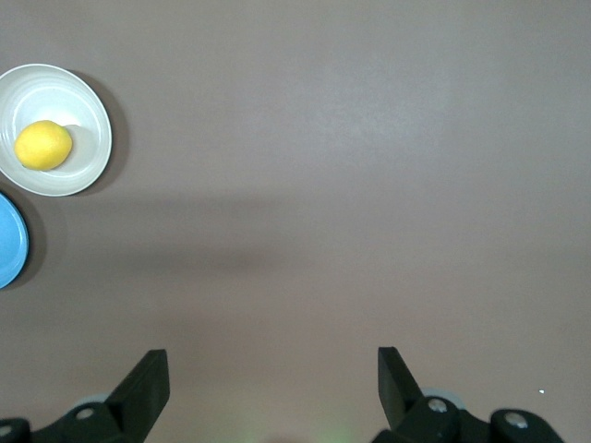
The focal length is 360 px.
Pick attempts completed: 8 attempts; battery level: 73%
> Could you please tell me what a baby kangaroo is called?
A joey
> Which is the far one, the spot at pixel <139, 239> or the lemon @ <42, 146>?
the spot at pixel <139, 239>
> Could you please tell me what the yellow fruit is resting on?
The yellow fruit is resting on a white plate.
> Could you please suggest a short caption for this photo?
Tabletop seen from a robot gripper
> How far is the spot at pixel <574, 162> from me, looking through this camera, in cm? Roughly is fine.
around 58 cm
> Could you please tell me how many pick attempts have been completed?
8 pick attempts have been completed.
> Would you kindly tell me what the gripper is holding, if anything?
Nothing
> What's the distance from my viewpoint to the point @ <56, 89>, in cm? Roughly is fine.
around 55 cm
